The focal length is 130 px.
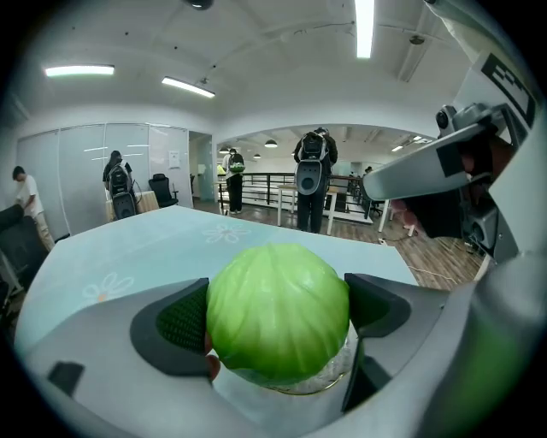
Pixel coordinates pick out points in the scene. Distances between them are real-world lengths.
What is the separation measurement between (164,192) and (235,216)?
1668mm

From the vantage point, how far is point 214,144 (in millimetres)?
3389

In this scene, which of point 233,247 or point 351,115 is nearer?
point 233,247

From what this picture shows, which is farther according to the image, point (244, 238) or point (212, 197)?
point (212, 197)

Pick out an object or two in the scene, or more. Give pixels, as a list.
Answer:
- dish [338, 377]
- cabbage [278, 292]

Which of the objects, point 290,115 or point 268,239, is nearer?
point 268,239

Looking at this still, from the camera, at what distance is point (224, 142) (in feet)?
11.292

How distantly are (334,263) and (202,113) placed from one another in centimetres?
437.5

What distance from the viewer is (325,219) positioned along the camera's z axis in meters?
2.623

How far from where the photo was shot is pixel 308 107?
7.277 feet

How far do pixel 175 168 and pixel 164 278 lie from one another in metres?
3.439

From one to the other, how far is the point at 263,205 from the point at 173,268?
10.507 ft

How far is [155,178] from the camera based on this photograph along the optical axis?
2082 millimetres

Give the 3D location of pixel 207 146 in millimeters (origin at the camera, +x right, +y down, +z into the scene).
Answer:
(-2051, -2158, 3405)

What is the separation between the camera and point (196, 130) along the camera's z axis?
2.758 m

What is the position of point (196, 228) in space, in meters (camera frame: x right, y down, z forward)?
(-0.289, 0.043, 0.434)

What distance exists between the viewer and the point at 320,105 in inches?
83.02

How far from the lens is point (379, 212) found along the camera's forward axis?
3186 millimetres
